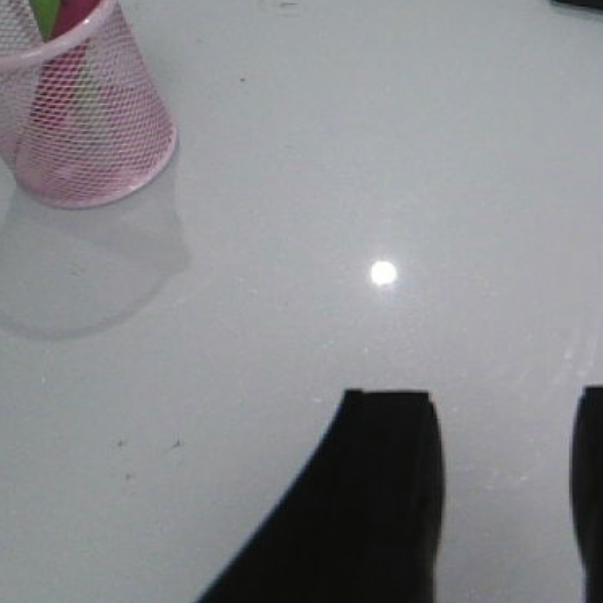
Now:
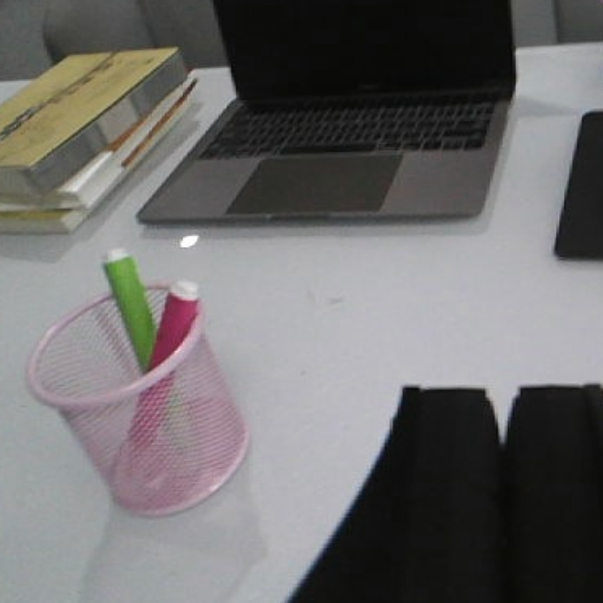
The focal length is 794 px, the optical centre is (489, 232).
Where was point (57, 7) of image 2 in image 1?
out of view
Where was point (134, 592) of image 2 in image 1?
[36, 284]
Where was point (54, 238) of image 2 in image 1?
out of view
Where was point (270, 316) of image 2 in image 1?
[211, 9]
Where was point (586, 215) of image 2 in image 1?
out of view
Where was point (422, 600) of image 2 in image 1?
on the gripper
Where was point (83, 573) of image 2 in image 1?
out of view
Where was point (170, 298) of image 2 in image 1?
out of view
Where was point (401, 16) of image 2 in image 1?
out of view
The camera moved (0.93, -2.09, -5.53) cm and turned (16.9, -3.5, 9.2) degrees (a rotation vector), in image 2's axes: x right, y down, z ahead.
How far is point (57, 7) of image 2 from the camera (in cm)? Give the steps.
Same point in image 1: out of view, so can't triangulate
Depth by eye: about 112.0 cm
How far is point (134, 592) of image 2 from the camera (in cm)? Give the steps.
Same point in image 1: (36, 284)
Lens distortion: small
With the camera's turn undone = (36, 284) rotated by (-16.9, 3.5, -9.2) degrees = (100, 598)
Parallax in x = 100 - 134 = -34 px
Pixels from centre = 100 - 489 = -389 px
Depth = (focal length * move right - pixels from centre * move ahead) / parallax = (794 * 0.93 - (-389) * (-5.53)) / (-34) = (738.42 - 2151.17) / (-34) = -1412.75 / (-34) = 41.6 cm
